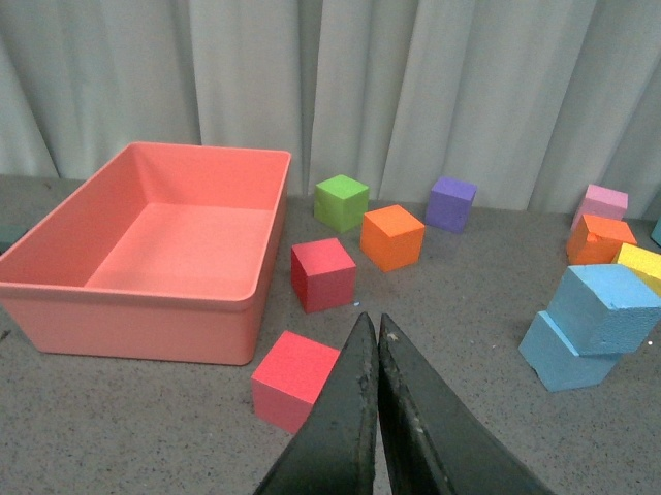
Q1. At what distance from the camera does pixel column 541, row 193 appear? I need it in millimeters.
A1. 742

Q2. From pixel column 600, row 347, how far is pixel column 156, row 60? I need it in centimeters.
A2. 69.4

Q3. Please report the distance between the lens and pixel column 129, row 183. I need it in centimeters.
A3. 61.9

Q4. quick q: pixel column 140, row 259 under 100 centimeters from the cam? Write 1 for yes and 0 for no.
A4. 1

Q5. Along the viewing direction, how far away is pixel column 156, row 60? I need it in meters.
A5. 0.632

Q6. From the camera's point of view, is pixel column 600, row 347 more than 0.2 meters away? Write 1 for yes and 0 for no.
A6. 1

